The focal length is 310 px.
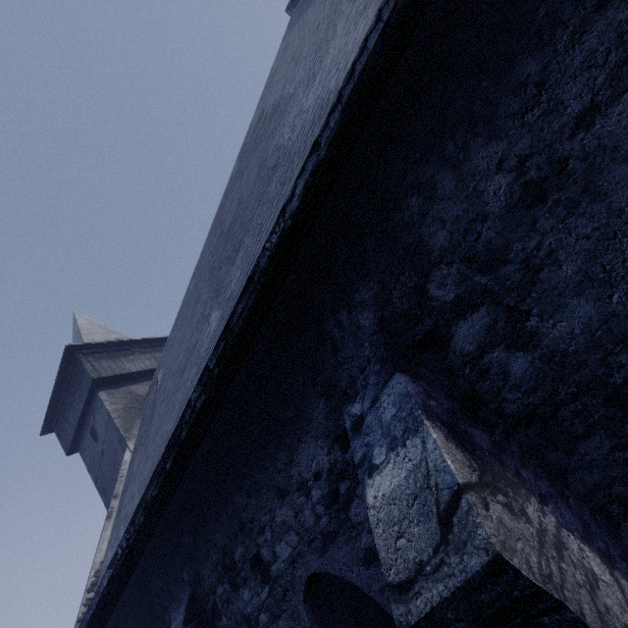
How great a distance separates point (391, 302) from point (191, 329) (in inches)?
197

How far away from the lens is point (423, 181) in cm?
236

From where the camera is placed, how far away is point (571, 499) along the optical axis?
1.90 metres

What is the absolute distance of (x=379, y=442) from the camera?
6.90ft

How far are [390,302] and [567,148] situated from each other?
1445mm

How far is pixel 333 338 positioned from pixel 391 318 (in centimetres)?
57

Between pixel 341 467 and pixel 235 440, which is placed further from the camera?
pixel 235 440

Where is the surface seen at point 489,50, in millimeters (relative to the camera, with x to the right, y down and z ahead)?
(1172, -1763, 2102)

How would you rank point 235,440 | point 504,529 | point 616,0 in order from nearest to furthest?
1. point 504,529
2. point 616,0
3. point 235,440

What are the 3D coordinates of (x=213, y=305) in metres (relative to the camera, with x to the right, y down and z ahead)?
(-1.60, -0.13, 5.01)

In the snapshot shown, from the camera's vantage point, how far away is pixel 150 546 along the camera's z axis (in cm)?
462

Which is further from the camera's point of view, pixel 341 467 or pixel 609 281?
pixel 341 467

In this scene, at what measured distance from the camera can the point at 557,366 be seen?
198 cm

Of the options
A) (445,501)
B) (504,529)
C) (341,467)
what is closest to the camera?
(504,529)

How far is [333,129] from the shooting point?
2.25 m

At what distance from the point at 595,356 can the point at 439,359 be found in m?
0.89

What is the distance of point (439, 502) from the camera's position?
151 cm

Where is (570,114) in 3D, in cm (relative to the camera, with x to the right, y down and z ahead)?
(155, -120, 189)

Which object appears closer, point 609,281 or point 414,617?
point 414,617

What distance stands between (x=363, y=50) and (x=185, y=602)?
6.13m

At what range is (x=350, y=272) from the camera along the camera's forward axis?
271cm

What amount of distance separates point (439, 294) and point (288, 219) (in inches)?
50.6

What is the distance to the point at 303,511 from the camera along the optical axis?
309 centimetres
